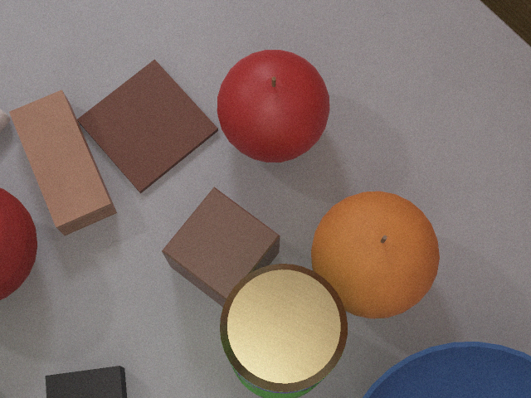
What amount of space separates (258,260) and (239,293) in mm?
78

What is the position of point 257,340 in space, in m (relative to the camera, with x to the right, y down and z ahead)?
(-0.004, 0.072, 0.416)

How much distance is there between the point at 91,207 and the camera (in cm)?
53.7

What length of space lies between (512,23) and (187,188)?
42.9 cm

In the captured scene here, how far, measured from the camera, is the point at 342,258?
19.06 inches

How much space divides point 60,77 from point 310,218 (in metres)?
0.207

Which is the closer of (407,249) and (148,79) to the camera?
(407,249)

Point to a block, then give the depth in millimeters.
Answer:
(62, 162), 546 millimeters

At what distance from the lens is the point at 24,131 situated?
0.552 m

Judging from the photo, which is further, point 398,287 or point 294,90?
point 294,90

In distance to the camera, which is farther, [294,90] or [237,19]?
[237,19]

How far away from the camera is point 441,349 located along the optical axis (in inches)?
19.35

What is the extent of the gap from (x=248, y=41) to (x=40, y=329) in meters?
0.249

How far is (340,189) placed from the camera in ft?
1.856

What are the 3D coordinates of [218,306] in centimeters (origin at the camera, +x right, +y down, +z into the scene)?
(-3.1, 7.1, 54.4)

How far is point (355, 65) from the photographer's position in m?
0.592

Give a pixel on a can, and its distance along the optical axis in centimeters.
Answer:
(283, 330), 41.8 centimeters

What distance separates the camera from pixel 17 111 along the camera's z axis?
55.6 centimetres

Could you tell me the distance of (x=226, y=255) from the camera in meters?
0.500
